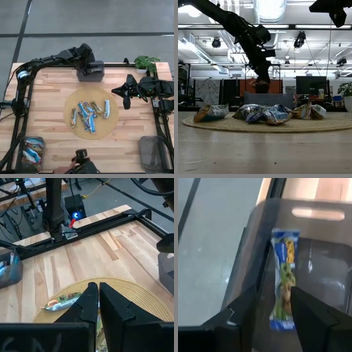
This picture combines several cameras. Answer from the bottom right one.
### Determine the left-right offset of the blue-white foil bar at (x=283, y=281) from the fingertips. Round it.
Close to 2 cm right.

### Give the along-axis distance from the fingertip plane to the blue-white foil bar at (x=283, y=281). Round it.
9 cm forward.

